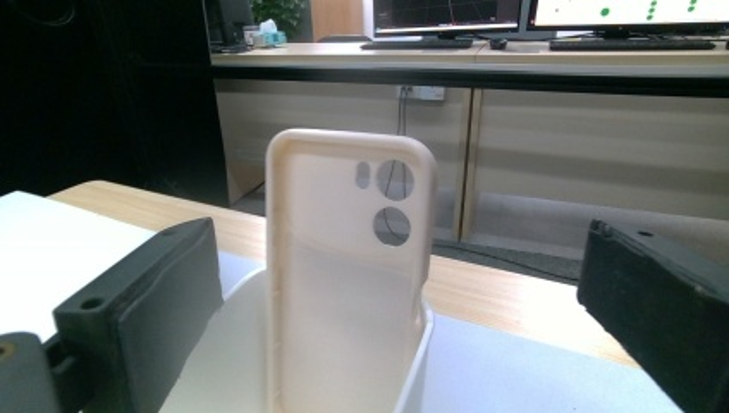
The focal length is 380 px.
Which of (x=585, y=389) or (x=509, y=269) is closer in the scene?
(x=585, y=389)

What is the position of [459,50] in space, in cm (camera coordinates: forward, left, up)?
(129.5, -33.4, 53.8)

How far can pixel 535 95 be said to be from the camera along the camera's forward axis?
1188mm

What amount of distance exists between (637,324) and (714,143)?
4.491ft

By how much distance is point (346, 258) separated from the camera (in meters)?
0.180

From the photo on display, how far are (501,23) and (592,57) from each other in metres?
0.476

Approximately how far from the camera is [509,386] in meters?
0.234

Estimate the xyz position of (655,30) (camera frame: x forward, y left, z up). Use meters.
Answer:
(1.207, -0.950, 0.570)

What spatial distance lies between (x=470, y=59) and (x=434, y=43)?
27.1 cm

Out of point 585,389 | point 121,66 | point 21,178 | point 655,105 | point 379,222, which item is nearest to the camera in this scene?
point 379,222

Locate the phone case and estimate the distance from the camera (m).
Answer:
[348,276], 0.182 m

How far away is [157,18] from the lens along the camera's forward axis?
121.8 cm

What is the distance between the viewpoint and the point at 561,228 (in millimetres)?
1481

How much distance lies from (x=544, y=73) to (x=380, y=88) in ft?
2.103

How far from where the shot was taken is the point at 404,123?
1.382m

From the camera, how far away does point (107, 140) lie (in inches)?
56.68

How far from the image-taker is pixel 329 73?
1.042 meters

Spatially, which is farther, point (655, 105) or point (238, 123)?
point (238, 123)

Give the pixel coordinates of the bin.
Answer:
(411, 365)
